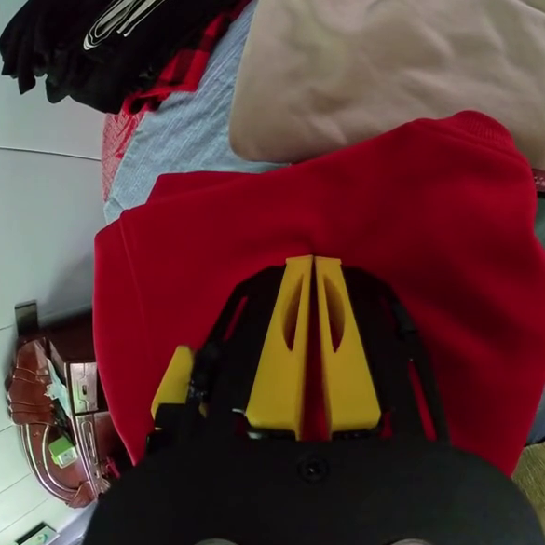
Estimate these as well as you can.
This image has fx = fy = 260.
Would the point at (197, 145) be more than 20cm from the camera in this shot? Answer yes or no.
yes

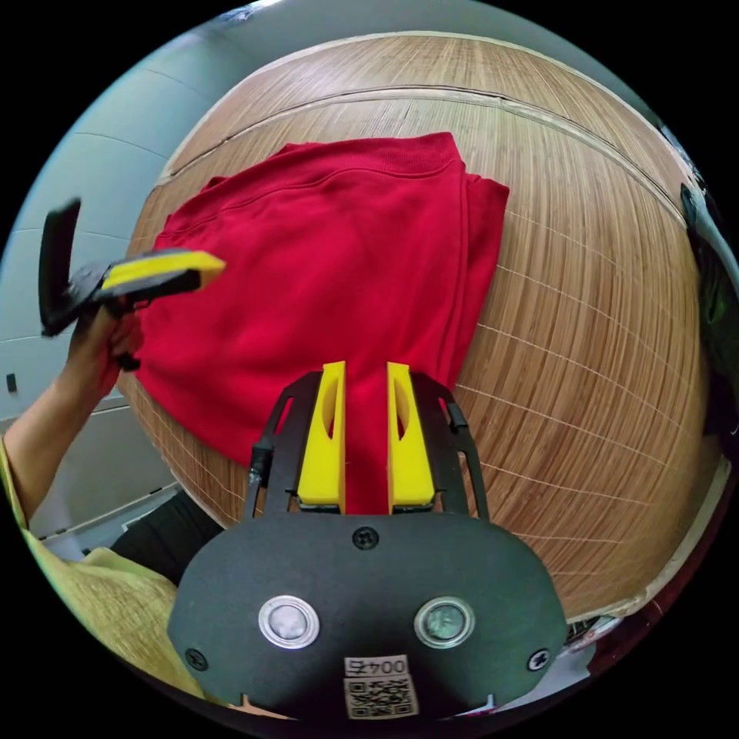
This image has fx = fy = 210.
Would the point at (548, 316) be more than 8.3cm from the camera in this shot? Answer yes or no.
yes

